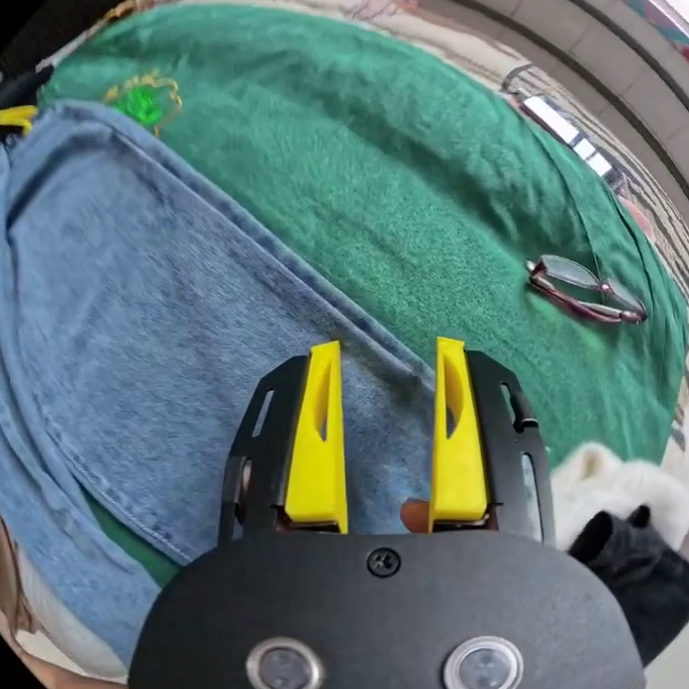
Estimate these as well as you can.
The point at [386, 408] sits 181 mm from the camera.
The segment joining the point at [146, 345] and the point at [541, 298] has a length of 321 mm.
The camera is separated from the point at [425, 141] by 209 mm.
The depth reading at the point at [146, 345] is 175 mm.
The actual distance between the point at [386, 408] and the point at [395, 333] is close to 53 mm.
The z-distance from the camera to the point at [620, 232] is 199 mm.
